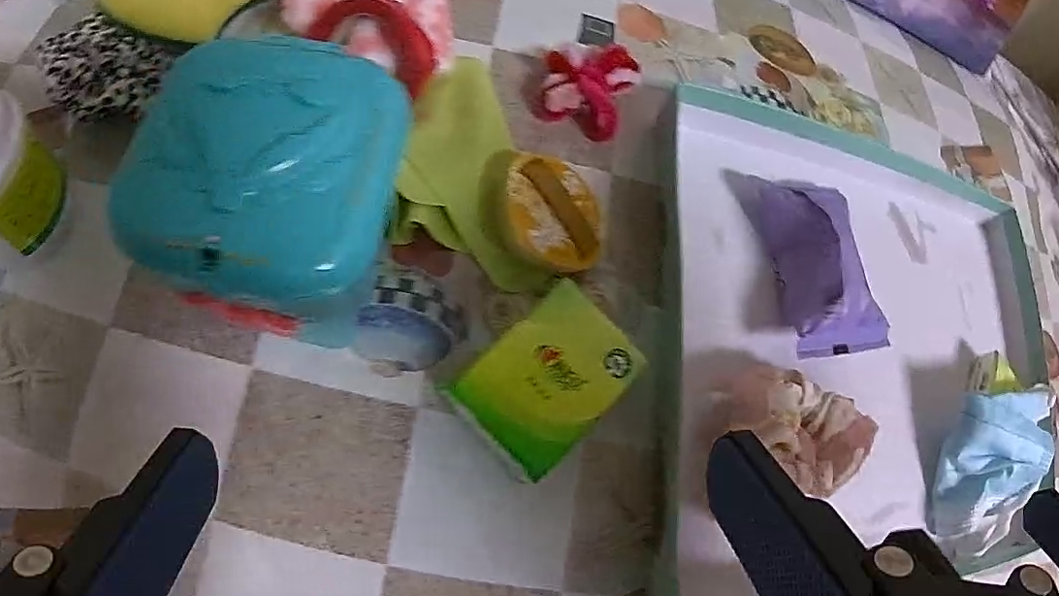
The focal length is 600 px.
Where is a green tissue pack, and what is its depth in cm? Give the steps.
Pixel: (544, 377)
Edge pixels: (502, 331), (593, 423)
Size in pixels = √((593 − 502)² + (423 − 331)²) = 129 px
Actual size ≈ 4.7 cm
Depth = focal length × actual size / size in pixels = 600 × 4.7 / 129 = 21.9 cm
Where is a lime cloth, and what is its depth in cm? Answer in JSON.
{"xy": [462, 144], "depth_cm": 25.5}
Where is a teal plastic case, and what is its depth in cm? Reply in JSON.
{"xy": [268, 173], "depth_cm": 15.4}
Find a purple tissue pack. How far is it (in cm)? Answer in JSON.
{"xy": [811, 250], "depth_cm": 23.6}
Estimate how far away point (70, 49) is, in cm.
23.7
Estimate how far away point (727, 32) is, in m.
0.324
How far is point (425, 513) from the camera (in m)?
0.206
